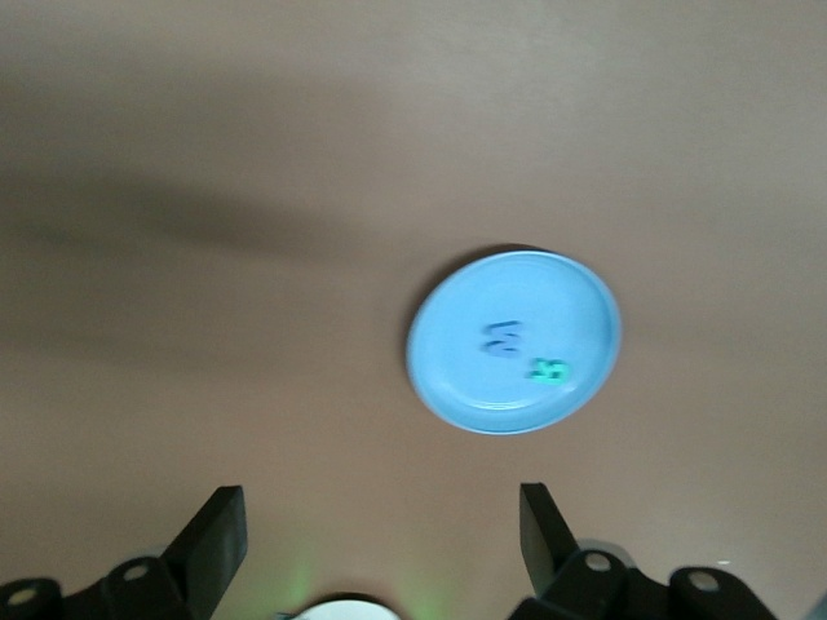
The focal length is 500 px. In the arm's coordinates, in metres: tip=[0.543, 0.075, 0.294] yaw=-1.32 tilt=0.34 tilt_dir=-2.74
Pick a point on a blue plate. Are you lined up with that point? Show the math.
Blue plate: pixel (451, 375)
Where the gripper would land: (380, 232)
Offset right in the image ~ 0.064 m
Offset up in the image ~ -0.146 m
Image right, in the arm's axes = (cos(yaw), sin(yaw)) = (cos(-1.32), sin(-1.32)) = (0.248, -0.969)
Image up, in the arm's axes = (-sin(yaw), cos(yaw)) = (0.969, 0.248)
Move = offset right * image right + offset up * image up = 0.064 * (0.248, -0.969) + (-0.146) * (0.969, 0.248) = (-0.126, -0.098) m
New position = tip + move = (0.543, 0.075) + (-0.126, -0.098) = (0.417, -0.023) m
Length of the move = sqrt((-0.126)**2 + (-0.098)**2) = 0.160 m
Lined up (within 0.02 m)? 0.160 >= 0.02, so no
